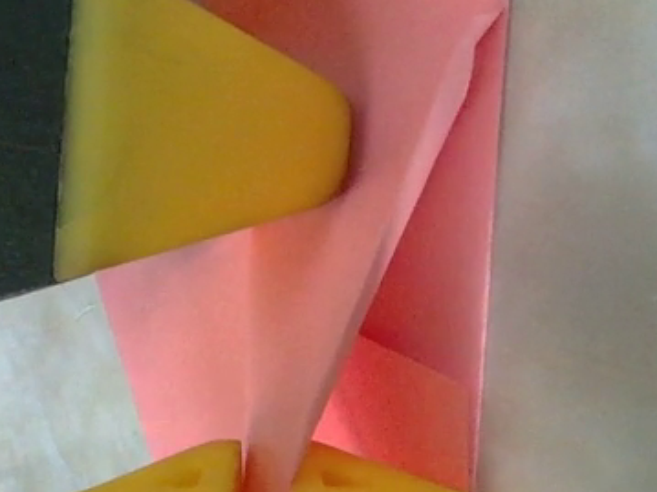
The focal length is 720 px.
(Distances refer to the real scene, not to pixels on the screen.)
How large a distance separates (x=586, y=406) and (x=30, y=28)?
68mm

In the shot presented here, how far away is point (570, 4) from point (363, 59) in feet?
0.090

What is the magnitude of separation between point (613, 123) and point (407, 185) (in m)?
0.025

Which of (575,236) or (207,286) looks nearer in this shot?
(575,236)

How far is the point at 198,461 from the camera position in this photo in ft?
0.273

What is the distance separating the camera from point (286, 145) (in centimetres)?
8.7

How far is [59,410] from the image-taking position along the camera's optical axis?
17.7 centimetres

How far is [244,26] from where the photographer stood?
11.2 cm

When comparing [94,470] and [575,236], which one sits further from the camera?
[94,470]

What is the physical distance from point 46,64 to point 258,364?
0.058m

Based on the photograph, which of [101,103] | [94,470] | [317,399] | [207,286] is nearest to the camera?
[101,103]

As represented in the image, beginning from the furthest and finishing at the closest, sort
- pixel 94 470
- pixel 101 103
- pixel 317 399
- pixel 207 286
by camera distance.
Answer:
pixel 94 470 > pixel 207 286 > pixel 317 399 > pixel 101 103

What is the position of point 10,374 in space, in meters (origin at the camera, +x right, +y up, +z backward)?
(-0.093, -0.038, -0.205)

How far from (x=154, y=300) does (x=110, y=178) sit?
2.76 inches

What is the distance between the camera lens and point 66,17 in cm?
6.9

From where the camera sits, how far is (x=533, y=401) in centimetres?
8.0

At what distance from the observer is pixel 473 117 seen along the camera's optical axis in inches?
3.31

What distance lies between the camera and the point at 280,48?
0.106 m

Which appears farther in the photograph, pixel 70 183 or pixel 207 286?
pixel 207 286

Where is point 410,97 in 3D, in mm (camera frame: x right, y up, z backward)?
(10, 18, -88)

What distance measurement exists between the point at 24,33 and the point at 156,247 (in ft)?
0.085

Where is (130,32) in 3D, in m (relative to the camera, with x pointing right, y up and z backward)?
(-0.021, 0.022, -0.072)

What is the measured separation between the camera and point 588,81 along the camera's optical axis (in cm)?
7.4
